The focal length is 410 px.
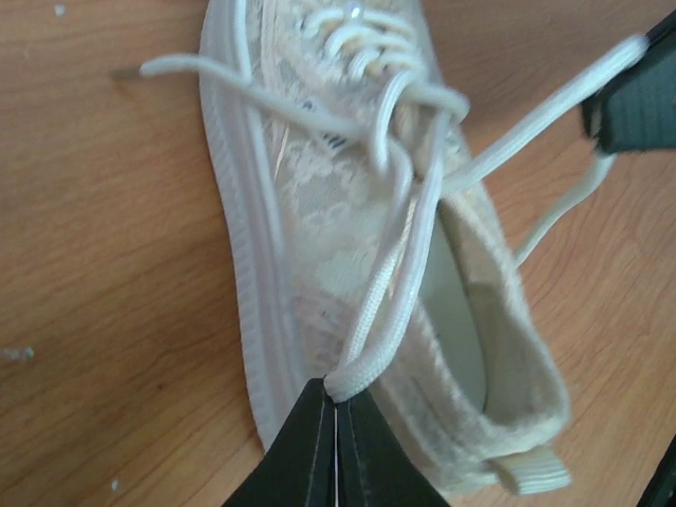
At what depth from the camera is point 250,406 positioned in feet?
0.483

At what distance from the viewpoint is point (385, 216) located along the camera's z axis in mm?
111

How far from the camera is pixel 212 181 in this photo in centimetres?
16.9

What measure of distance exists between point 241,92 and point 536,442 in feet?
0.430

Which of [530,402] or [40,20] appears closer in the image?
[530,402]

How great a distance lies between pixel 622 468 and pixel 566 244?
0.118 m

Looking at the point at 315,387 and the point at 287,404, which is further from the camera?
the point at 287,404

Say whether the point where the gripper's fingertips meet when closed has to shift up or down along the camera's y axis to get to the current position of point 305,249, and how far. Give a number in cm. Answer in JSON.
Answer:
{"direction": "up", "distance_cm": 3.6}

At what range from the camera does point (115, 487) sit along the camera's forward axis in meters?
0.126

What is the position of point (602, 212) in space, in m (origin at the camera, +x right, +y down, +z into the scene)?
(0.172, -0.028, 0.263)

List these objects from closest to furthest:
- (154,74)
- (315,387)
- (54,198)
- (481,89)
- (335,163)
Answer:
1. (315,387)
2. (335,163)
3. (54,198)
4. (154,74)
5. (481,89)

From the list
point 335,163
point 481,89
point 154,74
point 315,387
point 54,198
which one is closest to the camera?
point 315,387

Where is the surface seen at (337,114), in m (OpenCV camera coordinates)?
(0.001, -0.044, 0.127)

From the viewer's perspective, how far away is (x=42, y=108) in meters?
0.152

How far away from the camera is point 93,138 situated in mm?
156

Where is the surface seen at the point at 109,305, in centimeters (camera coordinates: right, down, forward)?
(-7.7, 1.7, 14.1)

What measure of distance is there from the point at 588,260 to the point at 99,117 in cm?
26.3

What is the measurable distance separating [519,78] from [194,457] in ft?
0.939

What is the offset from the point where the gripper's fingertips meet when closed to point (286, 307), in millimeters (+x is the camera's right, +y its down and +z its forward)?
(-14, -19, 26)

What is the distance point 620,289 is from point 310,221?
222 millimetres

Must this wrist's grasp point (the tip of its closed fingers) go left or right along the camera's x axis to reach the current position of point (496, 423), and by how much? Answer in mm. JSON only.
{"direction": "right", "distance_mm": 34}

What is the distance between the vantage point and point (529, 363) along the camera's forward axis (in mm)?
102

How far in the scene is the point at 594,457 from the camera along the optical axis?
19.9 cm

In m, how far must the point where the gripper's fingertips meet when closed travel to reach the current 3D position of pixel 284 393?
0.033

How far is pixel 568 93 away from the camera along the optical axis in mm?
96

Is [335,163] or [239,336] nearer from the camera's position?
[335,163]

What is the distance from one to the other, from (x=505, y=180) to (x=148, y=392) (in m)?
0.209
